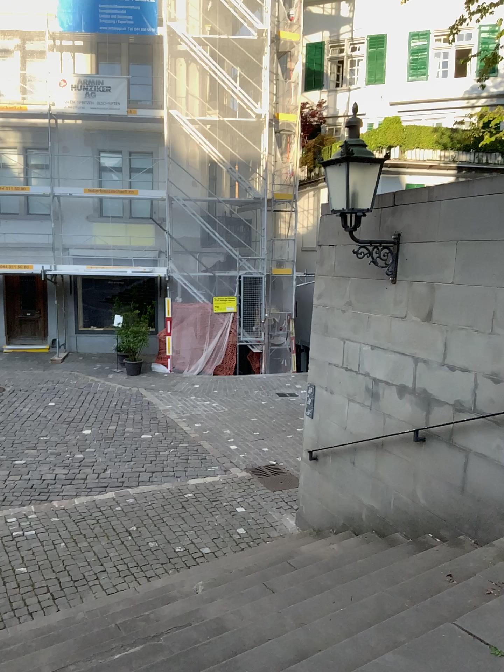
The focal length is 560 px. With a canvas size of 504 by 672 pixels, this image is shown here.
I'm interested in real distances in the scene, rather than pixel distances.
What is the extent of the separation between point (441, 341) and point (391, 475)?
1253mm

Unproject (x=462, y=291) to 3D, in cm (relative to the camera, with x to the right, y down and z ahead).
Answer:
(148, -26, 393)

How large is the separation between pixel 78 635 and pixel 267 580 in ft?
4.13

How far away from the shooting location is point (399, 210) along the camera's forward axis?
458 centimetres

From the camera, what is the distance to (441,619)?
239 cm

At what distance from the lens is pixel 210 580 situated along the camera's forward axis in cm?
425

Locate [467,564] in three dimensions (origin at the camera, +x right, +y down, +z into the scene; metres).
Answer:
(1.26, 1.37, 3.26)

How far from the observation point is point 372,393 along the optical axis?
195 inches

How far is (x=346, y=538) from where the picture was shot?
466 cm

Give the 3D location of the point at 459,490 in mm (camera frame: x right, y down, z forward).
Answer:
(1468, 1143, 3957)

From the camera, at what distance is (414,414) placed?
14.4 feet

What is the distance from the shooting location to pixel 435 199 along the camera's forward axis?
13.6 feet

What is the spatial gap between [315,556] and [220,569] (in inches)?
32.7

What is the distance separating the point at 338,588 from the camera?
3.25 m

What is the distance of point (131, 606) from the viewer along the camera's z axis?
3998 millimetres
